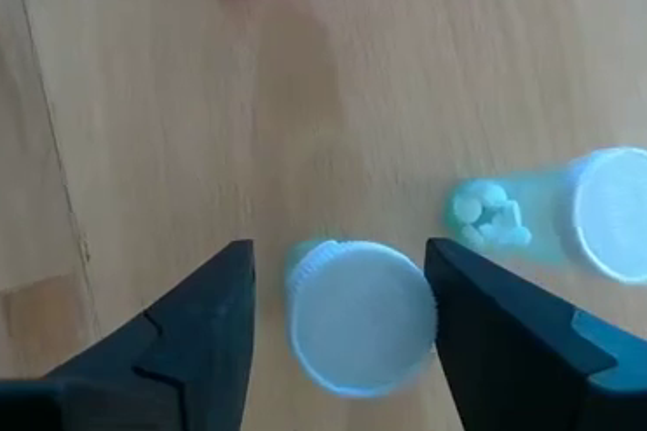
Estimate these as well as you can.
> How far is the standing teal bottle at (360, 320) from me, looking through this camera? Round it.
Approx. 9 centimeters
